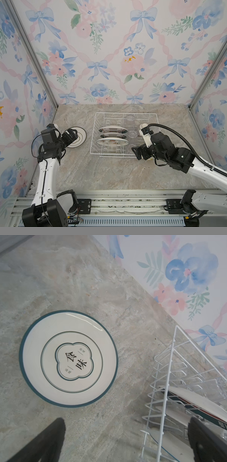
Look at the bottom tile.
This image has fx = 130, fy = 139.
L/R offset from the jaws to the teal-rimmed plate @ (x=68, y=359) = 11.3 centimetres to the left
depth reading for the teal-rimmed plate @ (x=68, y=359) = 25.2 centimetres
